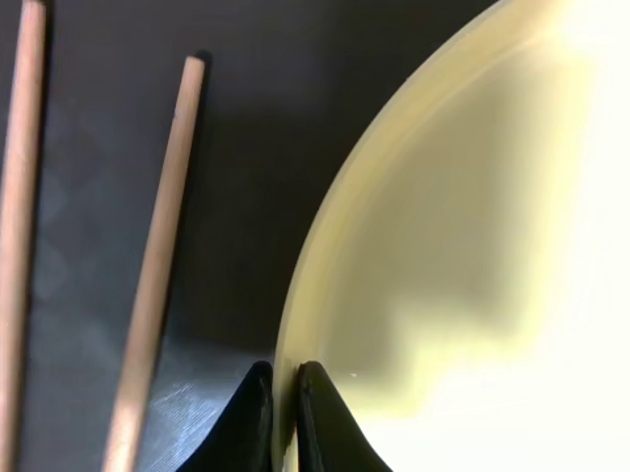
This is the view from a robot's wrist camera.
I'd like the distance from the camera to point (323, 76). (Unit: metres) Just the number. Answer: 0.10
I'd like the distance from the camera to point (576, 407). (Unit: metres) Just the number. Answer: 0.10
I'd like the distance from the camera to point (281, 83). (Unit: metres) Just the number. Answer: 0.09
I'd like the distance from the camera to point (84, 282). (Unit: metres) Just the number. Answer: 0.10
